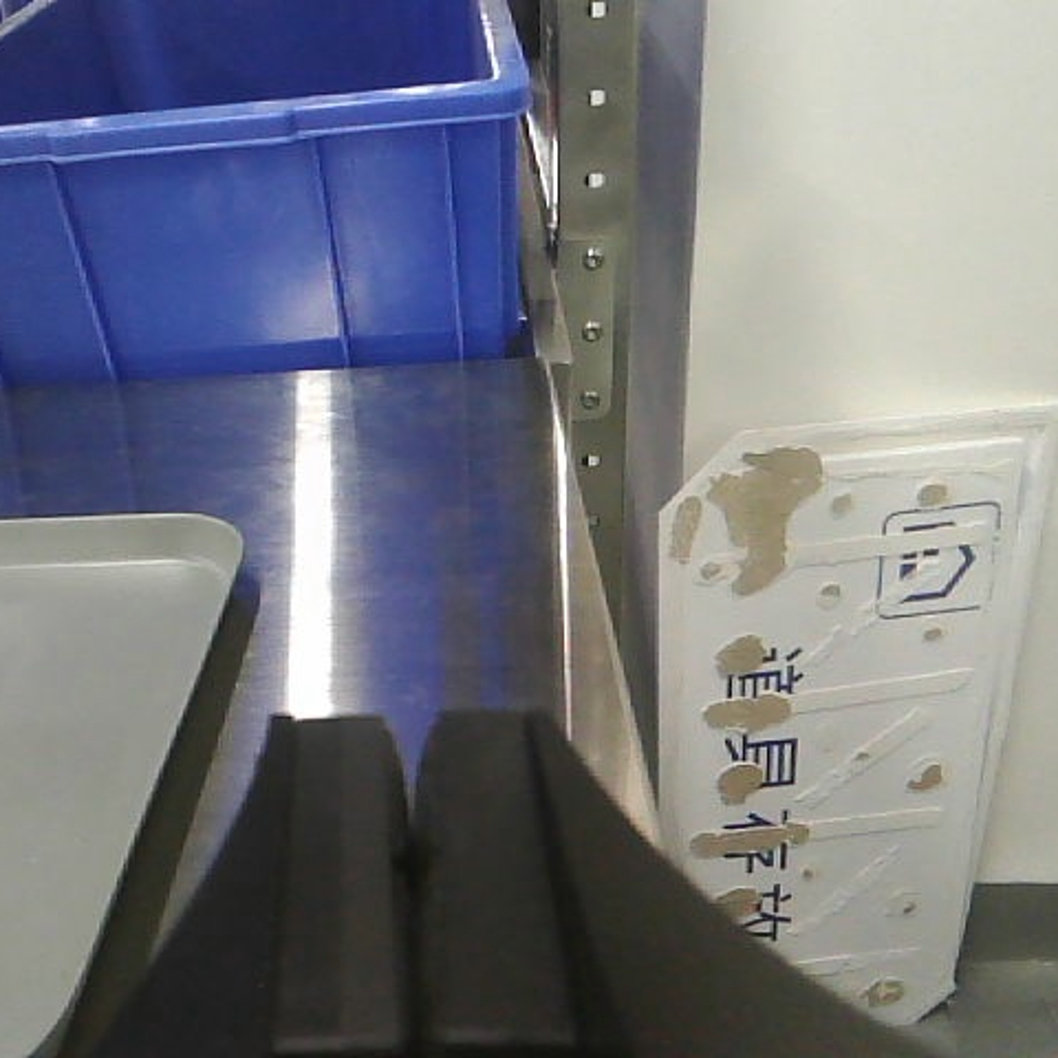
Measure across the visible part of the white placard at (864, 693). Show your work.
Actual span ≈ 31.3 cm
Opposite edges: (660, 657), (1005, 719)
Apparent span = √((1005 − 660)² + (719 − 657)²) = 351 px
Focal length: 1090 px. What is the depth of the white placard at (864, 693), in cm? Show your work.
Distance from the camera = focal length × actual span / apparent span = 1090 × 31.3 / 351 = 97.2 cm
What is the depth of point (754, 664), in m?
0.907
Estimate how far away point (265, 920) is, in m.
0.082
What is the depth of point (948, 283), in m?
0.792
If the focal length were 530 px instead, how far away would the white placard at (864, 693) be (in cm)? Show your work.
Distance from the camera = focal length × actual span / apparent span = 530 × 31.3 / 351 = 47.3 cm
